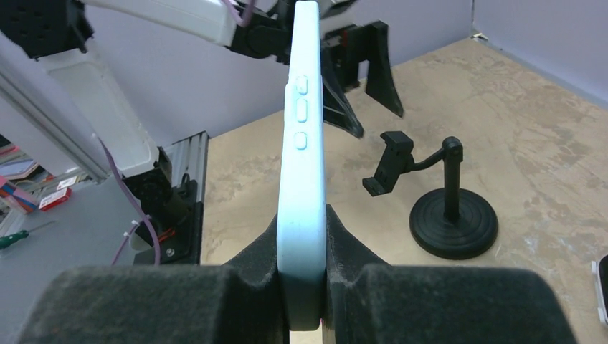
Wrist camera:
What's the range from the camera to the spot at x=556, y=52? [millimeters] 571
The spot at x=586, y=170 — depth? [millimeters] 426
How far does the spot at x=455, y=218 lie from the point of view of this shot? [millimeters] 413
What's the extra depth of the spot at x=450, y=46 beyond the spot at x=35, y=276? [millimeters] 131
